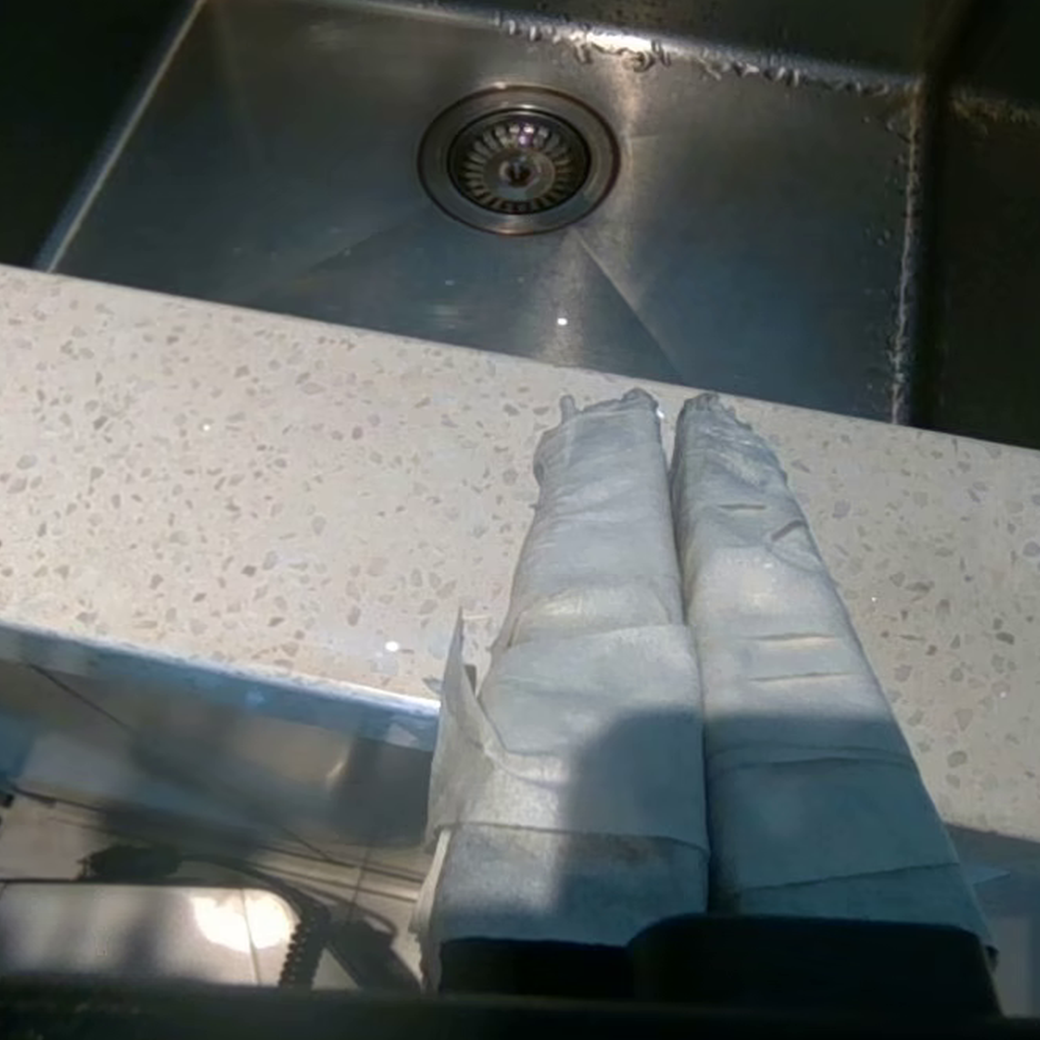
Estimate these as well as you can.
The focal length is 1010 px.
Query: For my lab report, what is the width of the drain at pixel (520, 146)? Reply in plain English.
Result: The true width of the drain at pixel (520, 146) is 117 millimeters.
